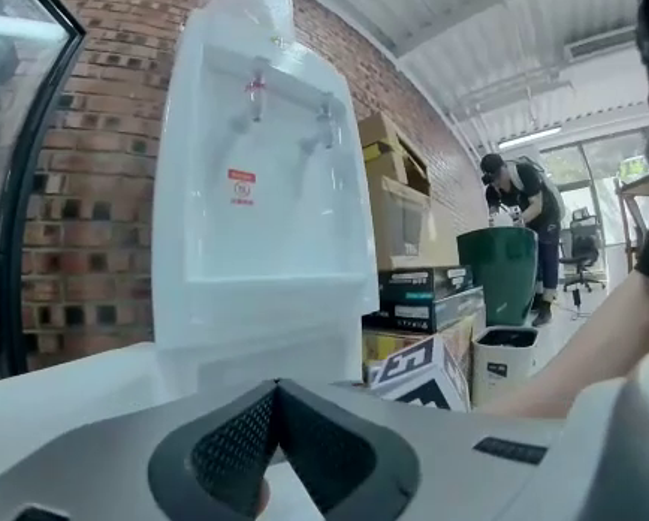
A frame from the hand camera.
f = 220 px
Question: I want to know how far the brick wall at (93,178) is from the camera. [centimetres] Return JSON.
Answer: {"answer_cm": 34}

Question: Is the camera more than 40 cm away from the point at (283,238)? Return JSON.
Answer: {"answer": false}

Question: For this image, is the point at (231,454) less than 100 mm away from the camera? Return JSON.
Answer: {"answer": true}

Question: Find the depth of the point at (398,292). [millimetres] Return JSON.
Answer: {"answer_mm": 572}

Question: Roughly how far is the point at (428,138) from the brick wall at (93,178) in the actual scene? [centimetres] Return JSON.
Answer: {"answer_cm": 242}

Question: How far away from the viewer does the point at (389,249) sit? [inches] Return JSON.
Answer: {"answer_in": 21}

